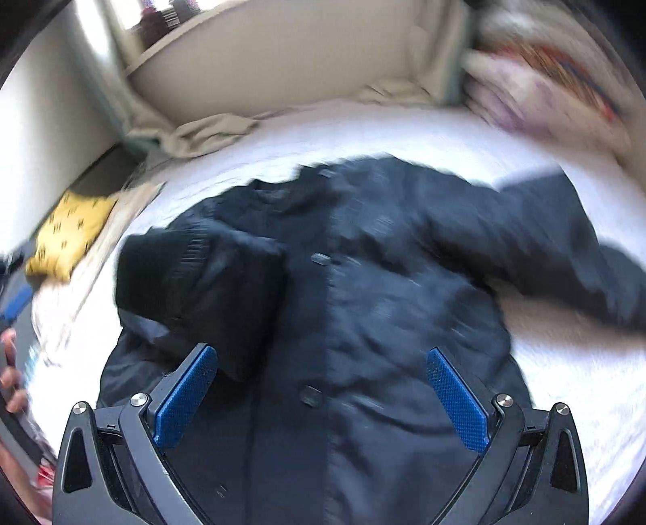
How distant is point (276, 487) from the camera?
0.131 metres

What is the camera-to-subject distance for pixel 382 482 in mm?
114

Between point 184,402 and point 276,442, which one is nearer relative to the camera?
point 184,402

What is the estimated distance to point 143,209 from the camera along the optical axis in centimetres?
61.8

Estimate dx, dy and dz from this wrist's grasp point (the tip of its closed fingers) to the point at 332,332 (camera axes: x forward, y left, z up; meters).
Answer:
(0.091, -0.010, -0.014)

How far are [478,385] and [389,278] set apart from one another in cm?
16.7

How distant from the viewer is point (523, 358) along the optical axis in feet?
0.504

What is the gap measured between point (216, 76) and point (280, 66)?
9.91 inches

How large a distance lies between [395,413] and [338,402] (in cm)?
4.5

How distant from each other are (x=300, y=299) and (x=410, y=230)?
0.134 meters

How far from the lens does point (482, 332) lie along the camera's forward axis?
0.516 ft

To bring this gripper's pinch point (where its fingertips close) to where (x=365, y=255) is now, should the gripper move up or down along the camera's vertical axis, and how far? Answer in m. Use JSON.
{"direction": "up", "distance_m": 0.059}

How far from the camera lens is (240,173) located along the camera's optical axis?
1.716 feet

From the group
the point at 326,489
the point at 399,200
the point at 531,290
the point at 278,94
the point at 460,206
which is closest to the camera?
the point at 326,489

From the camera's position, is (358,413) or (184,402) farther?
(358,413)

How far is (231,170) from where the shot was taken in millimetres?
553

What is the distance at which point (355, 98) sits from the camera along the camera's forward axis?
2.320 ft

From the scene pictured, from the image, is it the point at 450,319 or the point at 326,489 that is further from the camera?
the point at 450,319

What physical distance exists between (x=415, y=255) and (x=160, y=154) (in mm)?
1008

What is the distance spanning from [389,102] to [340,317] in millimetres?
709

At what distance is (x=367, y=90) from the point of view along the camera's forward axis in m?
0.659

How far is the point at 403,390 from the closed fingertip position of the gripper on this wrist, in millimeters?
75

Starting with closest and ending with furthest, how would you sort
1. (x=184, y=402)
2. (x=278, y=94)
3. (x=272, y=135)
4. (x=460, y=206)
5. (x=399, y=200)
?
(x=184, y=402) → (x=460, y=206) → (x=399, y=200) → (x=272, y=135) → (x=278, y=94)

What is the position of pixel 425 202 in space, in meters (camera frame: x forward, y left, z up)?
(0.252, -0.119, 0.083)

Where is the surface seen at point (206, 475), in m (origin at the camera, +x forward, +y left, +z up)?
(0.144, 0.096, -0.169)

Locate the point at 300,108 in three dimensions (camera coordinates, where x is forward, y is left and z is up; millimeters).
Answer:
(752, 69, 608)

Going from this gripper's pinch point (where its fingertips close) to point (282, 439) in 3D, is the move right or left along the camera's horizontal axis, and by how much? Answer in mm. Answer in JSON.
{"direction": "left", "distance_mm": 30}
